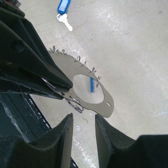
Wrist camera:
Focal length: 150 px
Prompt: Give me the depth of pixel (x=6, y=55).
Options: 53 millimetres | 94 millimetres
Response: 94 millimetres

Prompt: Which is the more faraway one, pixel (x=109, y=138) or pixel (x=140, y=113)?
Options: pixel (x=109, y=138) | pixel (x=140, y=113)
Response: pixel (x=140, y=113)

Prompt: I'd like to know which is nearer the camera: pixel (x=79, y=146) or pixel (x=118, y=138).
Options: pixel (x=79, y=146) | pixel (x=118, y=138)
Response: pixel (x=118, y=138)

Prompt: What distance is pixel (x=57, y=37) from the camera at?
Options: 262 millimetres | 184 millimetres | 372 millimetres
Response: 372 millimetres

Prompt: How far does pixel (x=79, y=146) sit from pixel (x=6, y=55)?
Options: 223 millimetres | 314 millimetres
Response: 314 millimetres

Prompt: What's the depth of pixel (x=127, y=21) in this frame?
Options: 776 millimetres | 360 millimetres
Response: 360 millimetres

